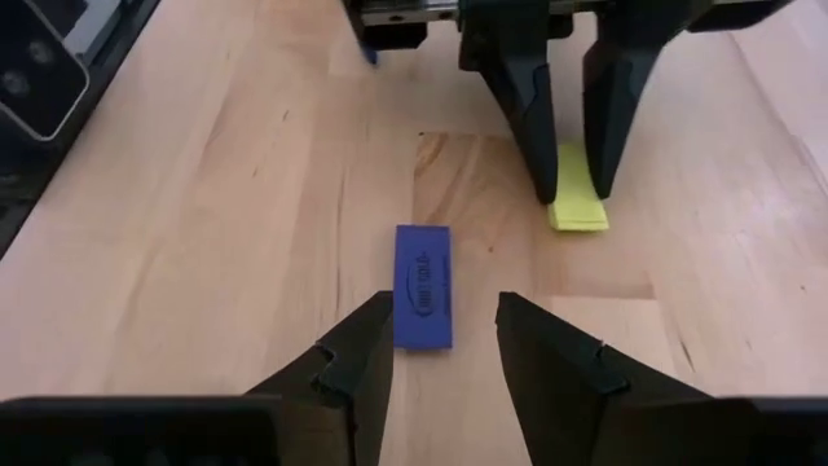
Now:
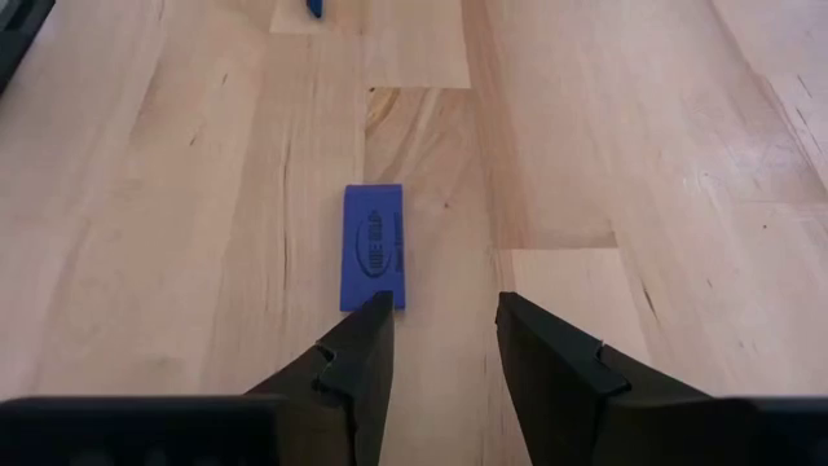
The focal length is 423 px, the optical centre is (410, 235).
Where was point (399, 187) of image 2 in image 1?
[446, 229]
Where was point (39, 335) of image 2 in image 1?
[110, 350]
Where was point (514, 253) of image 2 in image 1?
[554, 299]
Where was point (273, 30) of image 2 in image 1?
[331, 72]
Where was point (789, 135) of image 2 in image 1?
[826, 198]
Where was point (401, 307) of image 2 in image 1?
[448, 347]
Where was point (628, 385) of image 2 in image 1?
on the gripper
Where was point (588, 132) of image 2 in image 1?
[626, 185]
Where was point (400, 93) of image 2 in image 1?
[447, 139]
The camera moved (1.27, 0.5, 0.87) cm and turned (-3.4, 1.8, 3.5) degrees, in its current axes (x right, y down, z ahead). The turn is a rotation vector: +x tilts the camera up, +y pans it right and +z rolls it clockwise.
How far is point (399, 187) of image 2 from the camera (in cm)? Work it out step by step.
Same point in image 1: (446, 229)
Lens distortion: small
With the camera's turn undone = (446, 229) rotated by (3.4, -1.8, -3.5) degrees = (432, 202)
Shift in x = 432 - 399 = 33 px
Pixels from centre = 432 - 410 = 22 px
Depth = (focal length * move right - pixels from centre * move ahead) / shift = (423 * 1.27 - 22 * 0.87) / 33 = (537.21 - 19.14) / 33 = 518.07 / 33 = 15.7 cm
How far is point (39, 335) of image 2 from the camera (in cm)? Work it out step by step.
Same point in image 1: (110, 350)
Lens distortion: small
With the camera's turn undone = (110, 350) rotated by (3.4, -1.8, -3.5) degrees = (101, 344)
Shift in x = 101 - 39 = 62 px
Pixels from centre = 101 - 410 = -309 px
Depth = (focal length * move right - pixels from centre * move ahead) / shift = (423 * 1.27 - (-309) * 0.87) / 62 = (537.21 - (-268.83)) / 62 = 806.04 / 62 = 13.0 cm
